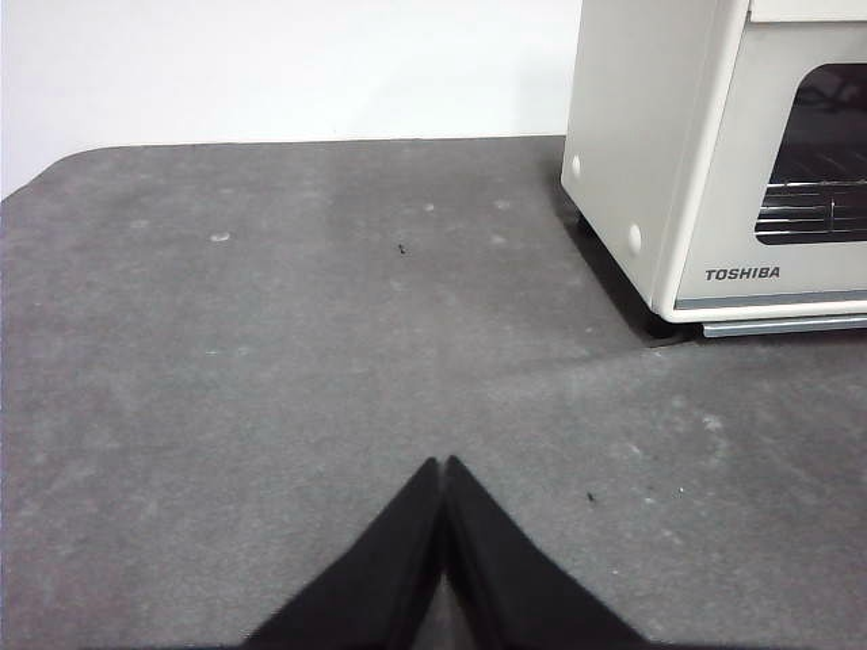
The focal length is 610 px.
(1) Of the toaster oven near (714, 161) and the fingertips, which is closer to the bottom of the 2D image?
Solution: the fingertips
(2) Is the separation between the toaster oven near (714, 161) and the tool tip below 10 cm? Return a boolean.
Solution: false
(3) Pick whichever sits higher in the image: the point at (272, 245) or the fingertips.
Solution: the point at (272, 245)
